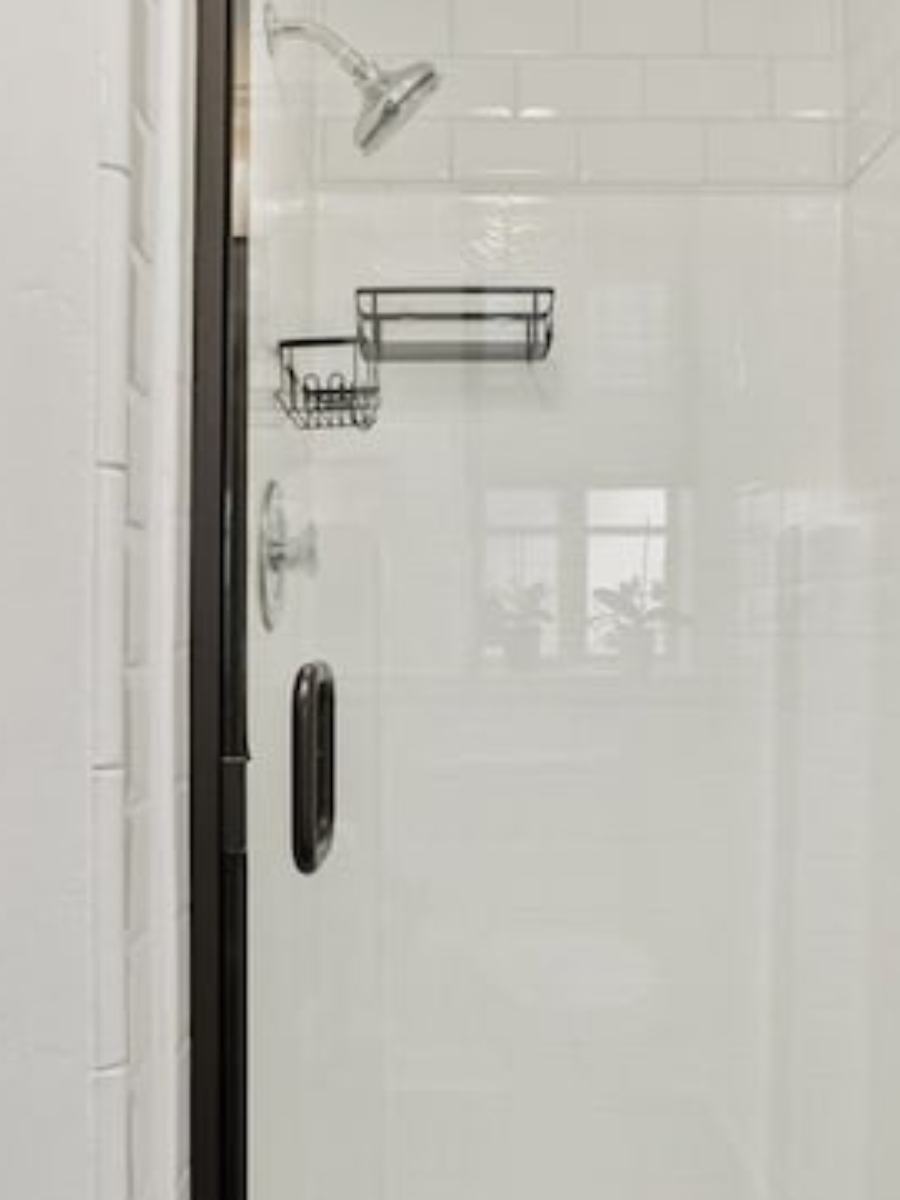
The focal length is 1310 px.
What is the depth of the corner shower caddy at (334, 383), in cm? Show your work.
Edge pixels: (276, 385), (381, 385)
Physical span: about 11.3 cm
Span in the image = 381 - 276 = 105 px
Depth = focal length * physical span / span in the image = 1310 * 11.3 / 105 = 141.0 cm
